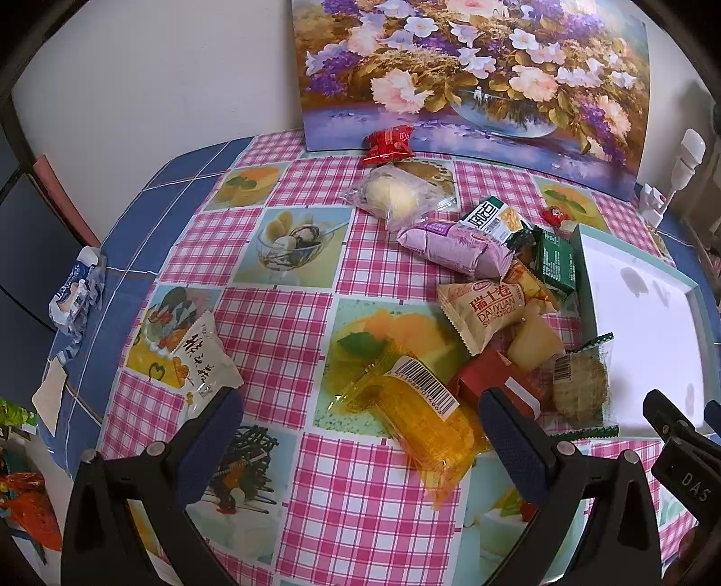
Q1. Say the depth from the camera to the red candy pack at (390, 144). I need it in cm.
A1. Depth: 31.2 centimeters.

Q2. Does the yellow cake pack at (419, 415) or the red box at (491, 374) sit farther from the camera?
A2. the red box

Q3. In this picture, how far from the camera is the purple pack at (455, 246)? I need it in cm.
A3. Somewhere near 21.7 centimeters.

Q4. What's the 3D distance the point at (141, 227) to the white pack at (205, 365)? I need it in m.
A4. About 0.375 meters, straight-line.

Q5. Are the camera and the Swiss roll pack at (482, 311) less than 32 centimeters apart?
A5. Yep

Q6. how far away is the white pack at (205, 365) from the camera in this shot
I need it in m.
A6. Close to 0.211 meters.

